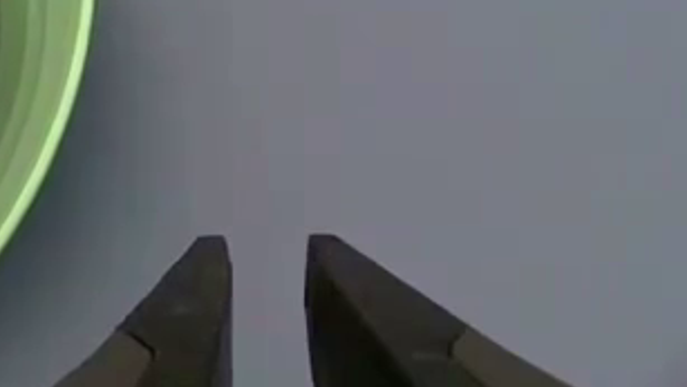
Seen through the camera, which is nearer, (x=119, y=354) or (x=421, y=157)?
(x=119, y=354)

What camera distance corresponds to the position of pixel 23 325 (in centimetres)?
19.4

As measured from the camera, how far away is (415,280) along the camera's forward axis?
0.22 metres

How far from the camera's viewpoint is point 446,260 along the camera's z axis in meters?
0.22

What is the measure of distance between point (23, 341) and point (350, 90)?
4.85 inches

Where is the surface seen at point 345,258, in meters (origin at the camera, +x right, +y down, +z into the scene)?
(0.000, 0.008, 0.098)

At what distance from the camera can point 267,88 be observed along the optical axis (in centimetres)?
22.4

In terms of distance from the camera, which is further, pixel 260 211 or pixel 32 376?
pixel 260 211

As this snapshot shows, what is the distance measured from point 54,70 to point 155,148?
1.72 inches

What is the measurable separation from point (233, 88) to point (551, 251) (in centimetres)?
10.6

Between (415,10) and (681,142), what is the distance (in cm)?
9.0

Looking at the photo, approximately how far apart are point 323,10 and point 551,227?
9.6cm

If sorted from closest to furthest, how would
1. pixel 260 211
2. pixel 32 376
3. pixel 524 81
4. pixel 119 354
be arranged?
pixel 119 354, pixel 32 376, pixel 260 211, pixel 524 81

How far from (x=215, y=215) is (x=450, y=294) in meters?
0.07

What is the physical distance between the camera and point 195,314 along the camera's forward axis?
0.254ft

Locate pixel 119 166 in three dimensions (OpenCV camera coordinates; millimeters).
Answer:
(-67, -8, 210)

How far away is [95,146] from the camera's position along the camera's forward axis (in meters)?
0.21

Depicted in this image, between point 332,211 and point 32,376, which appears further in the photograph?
point 332,211

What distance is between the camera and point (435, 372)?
7.0 centimetres

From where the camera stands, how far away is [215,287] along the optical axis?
0.09 meters

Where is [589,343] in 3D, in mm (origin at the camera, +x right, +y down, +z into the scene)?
(68, 42, 225)

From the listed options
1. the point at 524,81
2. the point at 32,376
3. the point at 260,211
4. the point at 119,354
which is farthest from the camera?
the point at 524,81

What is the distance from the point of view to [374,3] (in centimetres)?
23.8
